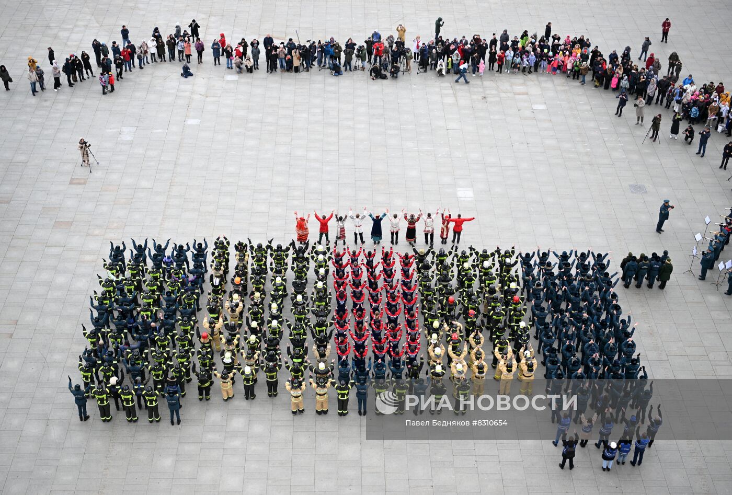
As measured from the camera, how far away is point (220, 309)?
32938 millimetres

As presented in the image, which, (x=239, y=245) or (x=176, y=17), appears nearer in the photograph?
(x=239, y=245)

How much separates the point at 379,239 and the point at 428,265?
4517 millimetres

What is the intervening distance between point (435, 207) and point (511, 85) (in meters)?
13.3

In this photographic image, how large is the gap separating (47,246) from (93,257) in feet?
7.65

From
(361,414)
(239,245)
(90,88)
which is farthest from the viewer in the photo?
(90,88)

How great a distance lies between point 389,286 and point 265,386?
6.44 m

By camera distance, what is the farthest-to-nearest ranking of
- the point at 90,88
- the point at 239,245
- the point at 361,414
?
1. the point at 90,88
2. the point at 239,245
3. the point at 361,414

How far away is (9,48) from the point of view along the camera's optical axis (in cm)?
5306

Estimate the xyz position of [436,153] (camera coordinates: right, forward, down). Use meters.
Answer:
(3.66, 45.19, -4.90)

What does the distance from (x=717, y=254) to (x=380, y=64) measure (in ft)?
75.6

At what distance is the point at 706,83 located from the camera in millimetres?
50906

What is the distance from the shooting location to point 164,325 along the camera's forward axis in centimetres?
3219

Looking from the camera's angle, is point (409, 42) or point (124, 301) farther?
point (409, 42)

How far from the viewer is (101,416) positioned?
30.0m

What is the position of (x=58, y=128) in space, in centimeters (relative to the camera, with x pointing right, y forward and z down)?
(-1640, 4625, -635)

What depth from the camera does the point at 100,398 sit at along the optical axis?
1158 inches

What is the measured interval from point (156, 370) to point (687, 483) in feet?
59.8

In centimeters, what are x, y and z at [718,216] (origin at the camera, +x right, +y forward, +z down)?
(1675, 4122, -149)

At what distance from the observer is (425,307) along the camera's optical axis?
3350 centimetres

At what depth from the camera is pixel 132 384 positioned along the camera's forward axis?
31.5 metres

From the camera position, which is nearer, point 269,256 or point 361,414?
point 361,414

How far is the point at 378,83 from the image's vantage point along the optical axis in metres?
51.1
